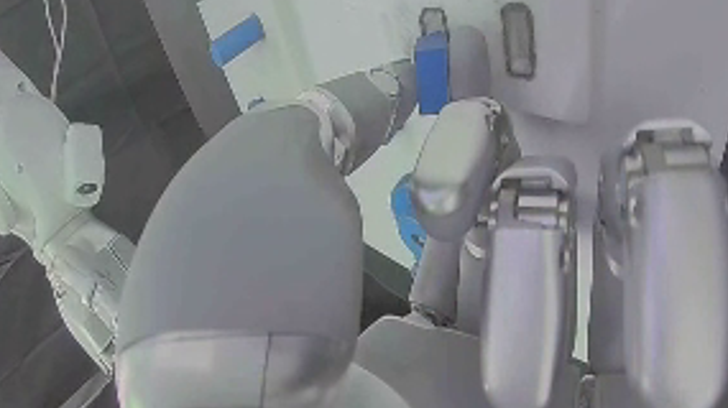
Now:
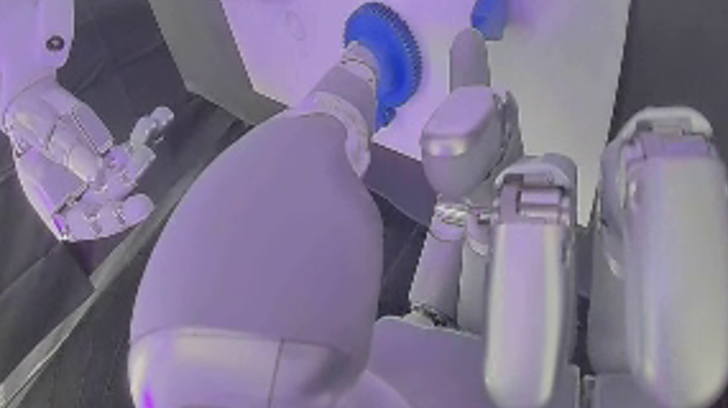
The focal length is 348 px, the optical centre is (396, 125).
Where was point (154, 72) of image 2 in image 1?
[184, 134]
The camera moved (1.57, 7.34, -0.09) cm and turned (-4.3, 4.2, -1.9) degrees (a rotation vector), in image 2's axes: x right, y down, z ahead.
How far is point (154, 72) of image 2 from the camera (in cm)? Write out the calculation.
Match in image 1: (184, 134)
Lens distortion: too large to triangulate
Depth ≈ 112.7 cm
